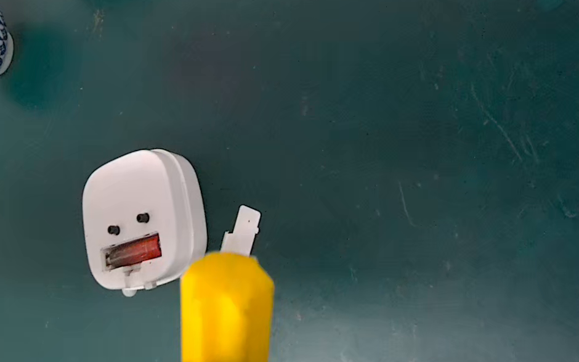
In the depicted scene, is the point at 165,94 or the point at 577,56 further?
the point at 165,94

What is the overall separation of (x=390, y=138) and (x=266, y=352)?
8.01 inches

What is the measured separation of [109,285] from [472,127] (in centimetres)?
25.4

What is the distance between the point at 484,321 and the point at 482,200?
6.0cm

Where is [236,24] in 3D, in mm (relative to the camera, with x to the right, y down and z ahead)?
(-43, -113, 315)

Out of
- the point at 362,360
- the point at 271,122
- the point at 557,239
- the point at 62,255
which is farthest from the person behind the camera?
the point at 62,255

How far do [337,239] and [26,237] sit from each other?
0.308 m

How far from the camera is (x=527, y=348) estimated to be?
23.9cm

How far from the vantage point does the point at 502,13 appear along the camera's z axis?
0.258 metres

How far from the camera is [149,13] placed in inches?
13.61

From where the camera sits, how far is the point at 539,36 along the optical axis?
25.1 cm

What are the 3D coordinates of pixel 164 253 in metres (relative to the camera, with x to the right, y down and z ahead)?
(-0.086, 0.046, 0.275)

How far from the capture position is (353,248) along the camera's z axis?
0.891 feet

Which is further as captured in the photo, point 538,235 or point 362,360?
point 362,360

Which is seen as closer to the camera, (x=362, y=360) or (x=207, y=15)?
(x=362, y=360)

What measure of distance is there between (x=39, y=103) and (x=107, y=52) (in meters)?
0.099

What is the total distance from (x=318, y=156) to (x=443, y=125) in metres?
0.074

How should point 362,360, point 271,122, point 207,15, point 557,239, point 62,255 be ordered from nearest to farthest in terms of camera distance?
point 557,239 < point 362,360 < point 271,122 < point 207,15 < point 62,255

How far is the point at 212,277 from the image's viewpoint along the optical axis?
0.259 feet

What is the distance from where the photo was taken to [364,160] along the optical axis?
275mm

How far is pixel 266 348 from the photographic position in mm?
87

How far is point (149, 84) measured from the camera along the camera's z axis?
33.8 cm

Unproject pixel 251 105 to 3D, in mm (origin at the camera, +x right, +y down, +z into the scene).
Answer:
(-30, -52, 304)
